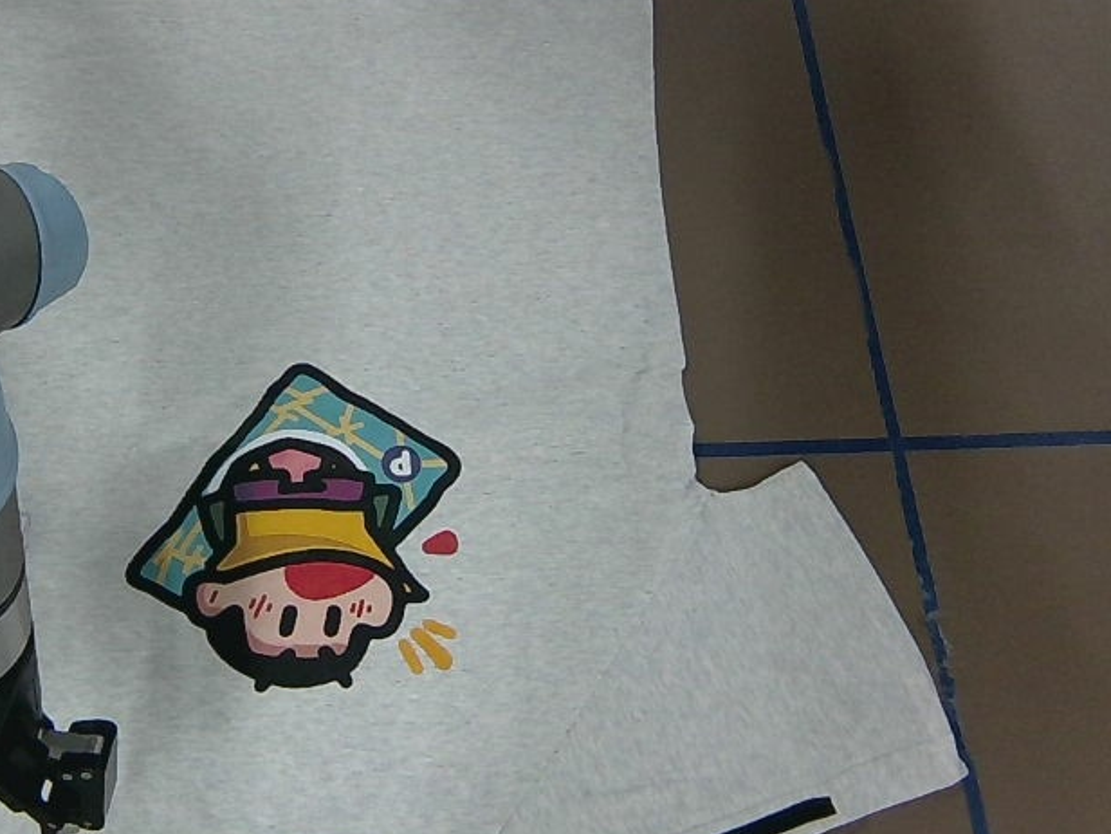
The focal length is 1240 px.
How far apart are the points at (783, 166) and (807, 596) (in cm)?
32.9
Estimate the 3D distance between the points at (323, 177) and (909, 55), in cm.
48.6
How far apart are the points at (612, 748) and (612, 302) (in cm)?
30.2
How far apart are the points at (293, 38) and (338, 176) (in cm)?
12.7
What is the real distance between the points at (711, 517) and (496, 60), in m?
0.386
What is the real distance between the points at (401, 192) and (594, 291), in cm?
15.9
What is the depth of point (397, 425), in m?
0.838
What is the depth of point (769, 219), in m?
0.927
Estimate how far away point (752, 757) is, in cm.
76.4
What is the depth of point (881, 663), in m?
0.787
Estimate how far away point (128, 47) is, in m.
0.961
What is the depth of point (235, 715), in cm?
76.2
